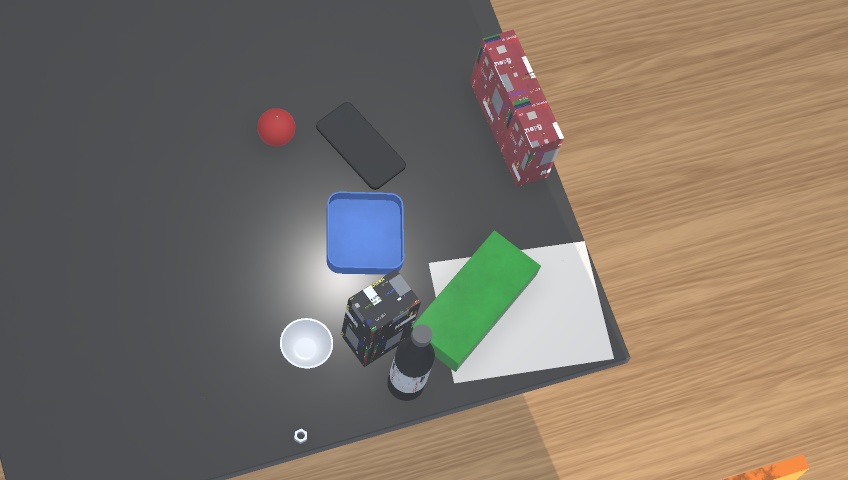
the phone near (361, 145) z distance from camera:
2.95 meters
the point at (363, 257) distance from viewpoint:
2.87 meters
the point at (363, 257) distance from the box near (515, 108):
0.35 meters
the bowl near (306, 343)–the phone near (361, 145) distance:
0.37 meters
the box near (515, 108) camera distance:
2.85 meters
